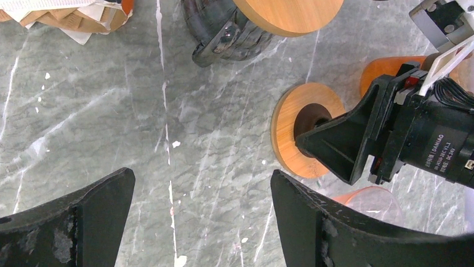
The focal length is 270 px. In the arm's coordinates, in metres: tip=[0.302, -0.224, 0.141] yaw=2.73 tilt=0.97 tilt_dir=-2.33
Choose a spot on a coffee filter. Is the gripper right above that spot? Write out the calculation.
Coffee filter: pixel (45, 13)
Spot straight below the gripper: (149, 159)
Offset right in the image: about -0.088 m
Offset up in the image: about 0.116 m
Image right, in the arm's axes = (cos(yaw), sin(yaw)) = (cos(2.73), sin(2.73)) = (-0.916, 0.400)
Image up, in the arm's axes = (-sin(yaw), cos(yaw)) = (-0.400, -0.916)
Move = offset right * image right + offset up * image up = -0.088 * (-0.916, 0.400) + 0.116 * (-0.400, -0.916) = (0.034, -0.141) m
New position = tip + move = (0.302, -0.224) + (0.034, -0.141) = (0.336, -0.365) m
Distance to move = sqrt(0.034^2 + (-0.141)^2) = 0.145 m
Lined up (within 0.02 m)? 0.145 >= 0.02, so no
